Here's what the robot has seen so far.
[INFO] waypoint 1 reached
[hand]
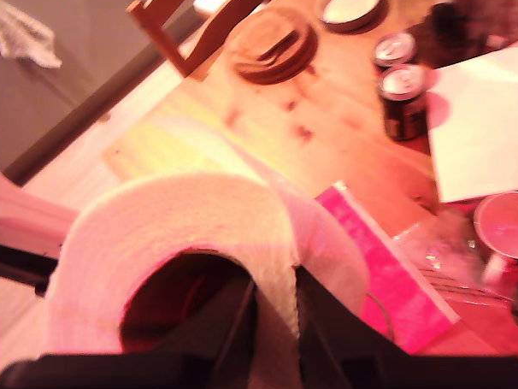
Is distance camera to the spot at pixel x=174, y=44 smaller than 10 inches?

No.

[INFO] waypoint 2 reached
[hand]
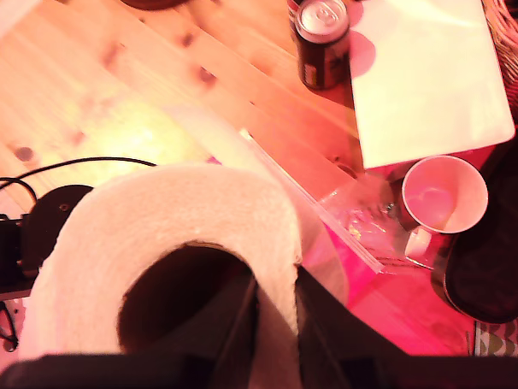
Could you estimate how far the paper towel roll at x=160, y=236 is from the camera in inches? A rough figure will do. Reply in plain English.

4 inches or so.

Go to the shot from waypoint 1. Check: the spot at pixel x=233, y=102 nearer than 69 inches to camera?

Yes.

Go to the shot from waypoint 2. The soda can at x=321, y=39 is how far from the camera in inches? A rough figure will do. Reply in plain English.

Its depth is about 17 inches.

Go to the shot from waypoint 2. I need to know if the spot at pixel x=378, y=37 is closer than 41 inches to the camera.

Yes.

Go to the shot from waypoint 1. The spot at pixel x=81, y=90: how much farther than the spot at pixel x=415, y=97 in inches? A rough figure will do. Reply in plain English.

63 inches, approximately.

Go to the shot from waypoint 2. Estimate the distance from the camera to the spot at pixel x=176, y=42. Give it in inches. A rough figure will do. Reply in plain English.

I'd say 24 inches.

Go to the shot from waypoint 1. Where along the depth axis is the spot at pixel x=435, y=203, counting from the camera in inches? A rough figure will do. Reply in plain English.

Approximately 22 inches.

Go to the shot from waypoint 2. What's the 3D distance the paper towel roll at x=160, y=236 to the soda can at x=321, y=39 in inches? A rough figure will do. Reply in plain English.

I get 15 inches.

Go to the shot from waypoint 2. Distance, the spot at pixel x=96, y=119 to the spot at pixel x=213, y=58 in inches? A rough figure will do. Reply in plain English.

The distance is about 8 inches.

